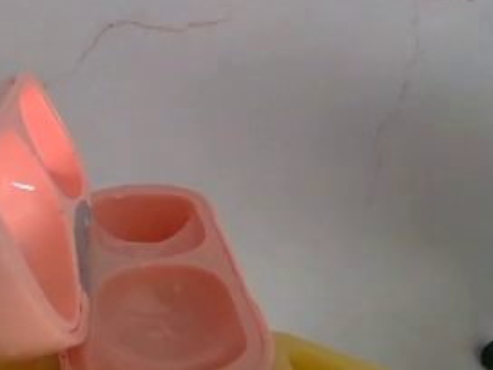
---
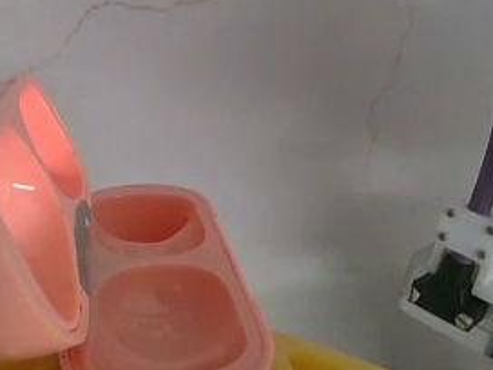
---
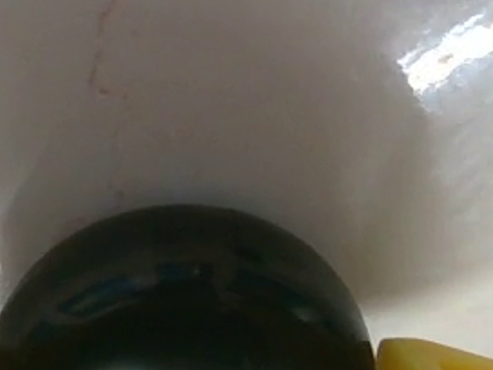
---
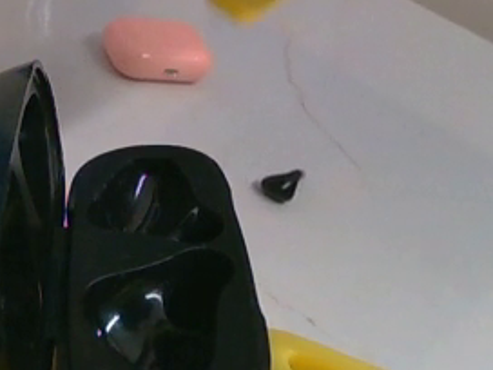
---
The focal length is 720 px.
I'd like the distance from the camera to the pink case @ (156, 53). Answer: 0.38 m
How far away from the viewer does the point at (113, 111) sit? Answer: 0.35 m
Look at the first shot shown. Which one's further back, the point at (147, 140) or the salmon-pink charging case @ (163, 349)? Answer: The point at (147, 140)
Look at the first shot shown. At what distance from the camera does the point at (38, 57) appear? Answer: 0.28 m
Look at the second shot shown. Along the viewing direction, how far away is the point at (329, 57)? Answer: 0.38 m
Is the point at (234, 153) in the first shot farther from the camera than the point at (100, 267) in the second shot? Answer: Yes
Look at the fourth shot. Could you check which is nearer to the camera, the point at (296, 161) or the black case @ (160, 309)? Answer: The black case @ (160, 309)
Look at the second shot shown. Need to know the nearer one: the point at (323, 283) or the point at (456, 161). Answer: The point at (323, 283)
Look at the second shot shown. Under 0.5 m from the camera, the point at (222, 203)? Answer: Yes
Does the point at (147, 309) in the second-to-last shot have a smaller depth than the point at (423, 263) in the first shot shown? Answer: Yes
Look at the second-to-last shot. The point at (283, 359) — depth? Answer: 0.08 m
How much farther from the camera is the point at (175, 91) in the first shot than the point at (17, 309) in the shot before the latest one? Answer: 0.23 m
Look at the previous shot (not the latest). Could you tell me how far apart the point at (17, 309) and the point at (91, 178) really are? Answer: 0.02 m
